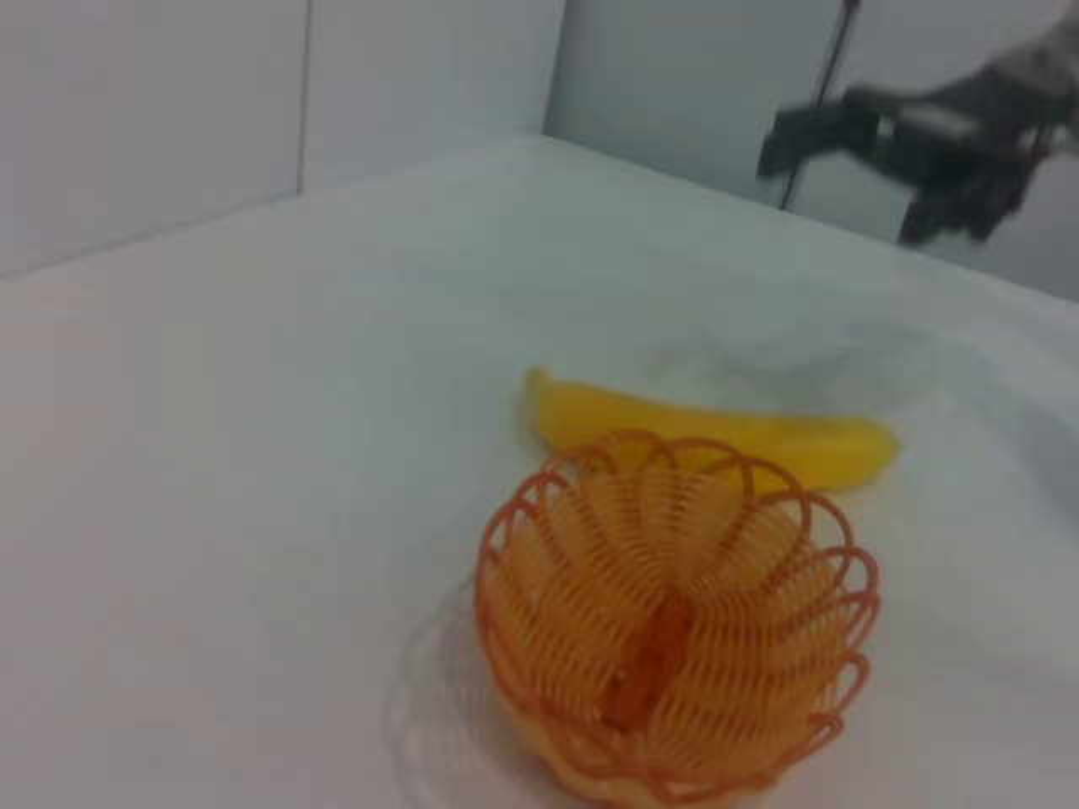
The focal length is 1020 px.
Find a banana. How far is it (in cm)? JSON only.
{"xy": [830, 450], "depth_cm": 47.5}
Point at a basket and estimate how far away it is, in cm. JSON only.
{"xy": [671, 631], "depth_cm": 36.4}
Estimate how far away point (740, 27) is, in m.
0.903
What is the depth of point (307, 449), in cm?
44.1
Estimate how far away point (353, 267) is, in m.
0.623
